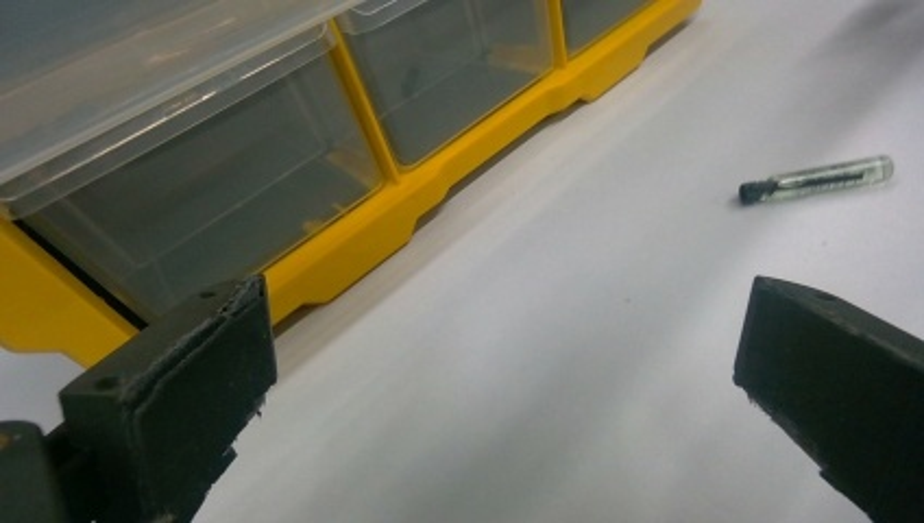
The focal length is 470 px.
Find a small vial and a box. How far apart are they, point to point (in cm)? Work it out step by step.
Small vial: pixel (868, 171), depth ≈ 18.1 cm
Box: pixel (216, 188), depth ≈ 17.5 cm
Difference across the image ≈ 24.8 cm
Depth difference = 18.1 - 17.5 = 0.6 cm
Straight-line distance = √(difference across the image² + depth difference²) = √(24.8² + 0.6²) = 24.8 cm
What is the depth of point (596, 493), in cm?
13.4
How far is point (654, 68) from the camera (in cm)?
29.3
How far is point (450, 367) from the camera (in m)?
0.177
